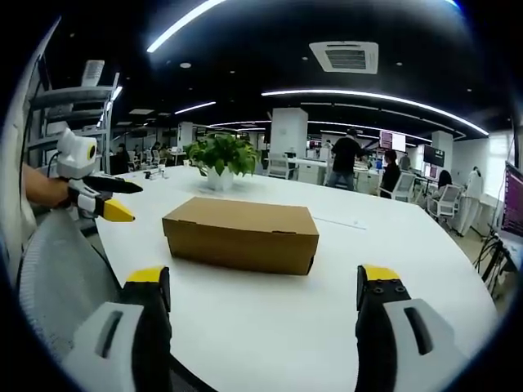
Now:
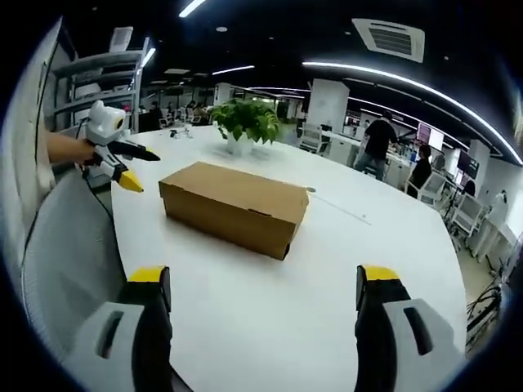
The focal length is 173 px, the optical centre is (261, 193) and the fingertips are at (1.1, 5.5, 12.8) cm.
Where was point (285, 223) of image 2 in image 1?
[309, 237]
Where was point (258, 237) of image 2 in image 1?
[280, 257]
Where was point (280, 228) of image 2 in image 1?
[301, 243]
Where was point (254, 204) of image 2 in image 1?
[272, 226]
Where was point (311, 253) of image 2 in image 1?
[327, 263]
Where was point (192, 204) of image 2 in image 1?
[202, 237]
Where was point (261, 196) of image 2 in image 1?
[274, 219]
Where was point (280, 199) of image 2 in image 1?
[290, 219]
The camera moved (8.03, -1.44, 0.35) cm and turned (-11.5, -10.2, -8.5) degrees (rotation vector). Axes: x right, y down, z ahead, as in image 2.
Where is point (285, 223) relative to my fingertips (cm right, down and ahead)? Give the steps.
In image 1: (309, 237)
Lens distortion: small
Corrected for the turn = (309, 237) rotated by (11.5, 10.2, 8.5) degrees = (337, 212)
Parallax in x = 337 - 285 = 52 px
Pixels from centre = 337 - 261 = 76 px
Depth = (focal length × move right - pixels from centre × move ahead) / parallax = (173 × 8.03 - 76 × 0.35) / 52 = (1389.19 - 26.6) / 52 = 1362.59 / 52 = 26.2 cm
Right of the camera ≈ 3.7 cm
Down from the camera ≈ 4.7 cm
From the fingertips = (right, down, depth) - fingertips = (3.7, 4.7, 26.2) - (1.1, 5.5, 12.8) = (2.6, -0.8, 13.4) cm
Between the fingers? no
